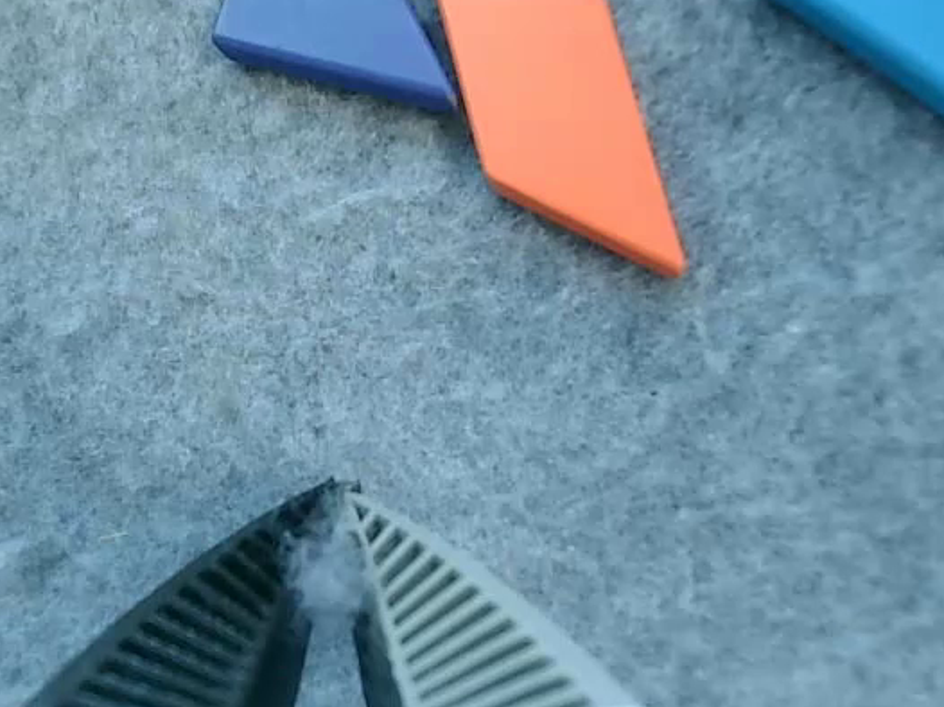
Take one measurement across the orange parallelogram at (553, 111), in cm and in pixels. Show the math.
Physical span ≈ 2.5 cm
Endpoints: (474, 135), (631, 88)
Span in pixels = √((631 − 474)² + (135 − 88)²) = 164 px
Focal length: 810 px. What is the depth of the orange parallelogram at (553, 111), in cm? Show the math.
Depth = focal length × physical span / span in pixels = 810 × 2.5 / 164 = 12.3 cm
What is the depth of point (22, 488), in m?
0.160
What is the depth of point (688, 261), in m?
0.129
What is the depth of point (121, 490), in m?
0.154
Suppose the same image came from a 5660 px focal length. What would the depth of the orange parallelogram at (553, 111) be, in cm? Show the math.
Depth = focal length × physical span / span in pixels = 5660 × 2.5 / 164 = 86.3 cm
